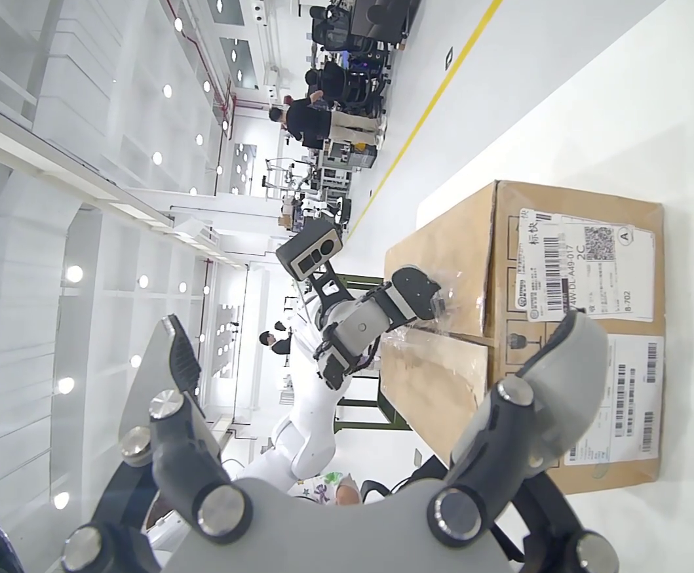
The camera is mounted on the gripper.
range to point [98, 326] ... 171.3 in
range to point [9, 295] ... 134.5 in
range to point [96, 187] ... 157.9 in
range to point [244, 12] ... 208.6 in
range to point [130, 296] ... 193.6 in
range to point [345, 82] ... 162.3 in
